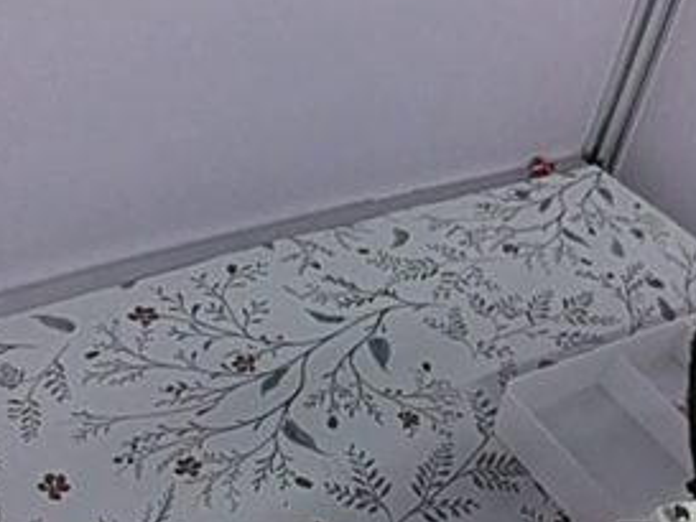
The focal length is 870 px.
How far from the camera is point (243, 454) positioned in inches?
18.69

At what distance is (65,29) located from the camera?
1.594 ft

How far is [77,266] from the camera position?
590mm

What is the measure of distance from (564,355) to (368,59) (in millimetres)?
262

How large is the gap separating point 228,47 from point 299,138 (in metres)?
0.11

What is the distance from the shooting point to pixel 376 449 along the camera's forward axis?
0.50 m

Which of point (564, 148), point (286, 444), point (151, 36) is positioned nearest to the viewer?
point (286, 444)

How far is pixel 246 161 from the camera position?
2.069ft

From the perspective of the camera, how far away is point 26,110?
50.0 cm

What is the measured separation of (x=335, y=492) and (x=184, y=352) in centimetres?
13.5

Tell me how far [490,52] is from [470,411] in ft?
1.09

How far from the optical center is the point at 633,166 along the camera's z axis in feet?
2.88

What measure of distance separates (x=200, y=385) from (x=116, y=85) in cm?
19.3

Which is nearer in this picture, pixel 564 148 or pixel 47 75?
pixel 47 75

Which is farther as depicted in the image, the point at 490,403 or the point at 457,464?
the point at 490,403

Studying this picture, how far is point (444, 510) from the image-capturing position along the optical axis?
466mm

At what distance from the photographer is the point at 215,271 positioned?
60.3cm

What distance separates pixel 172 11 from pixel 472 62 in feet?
0.94

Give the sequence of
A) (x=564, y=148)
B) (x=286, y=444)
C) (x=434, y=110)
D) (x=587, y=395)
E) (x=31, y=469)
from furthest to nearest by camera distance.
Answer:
(x=564, y=148) > (x=434, y=110) > (x=587, y=395) > (x=286, y=444) > (x=31, y=469)

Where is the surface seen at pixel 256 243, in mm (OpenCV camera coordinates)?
(-67, -13, 635)

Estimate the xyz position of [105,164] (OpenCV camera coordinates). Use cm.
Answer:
(-16.0, -6.4, 55.8)

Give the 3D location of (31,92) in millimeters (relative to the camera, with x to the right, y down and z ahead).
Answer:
(-191, -101, 496)
